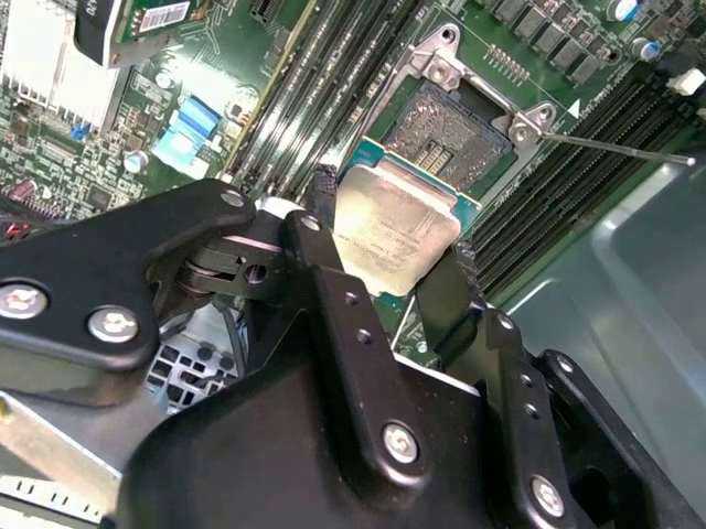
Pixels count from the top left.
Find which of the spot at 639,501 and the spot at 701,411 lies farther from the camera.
The spot at 701,411
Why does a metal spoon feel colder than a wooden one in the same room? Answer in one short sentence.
Metal conducts heat away from your hand faster than wood does.
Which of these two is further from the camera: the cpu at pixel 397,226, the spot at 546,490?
The cpu at pixel 397,226
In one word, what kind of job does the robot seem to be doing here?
Assembly
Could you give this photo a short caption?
Robot gripper holding a processor
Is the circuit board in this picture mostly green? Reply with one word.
Yes
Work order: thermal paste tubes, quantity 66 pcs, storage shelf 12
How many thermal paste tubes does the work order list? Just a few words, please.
66 pcs
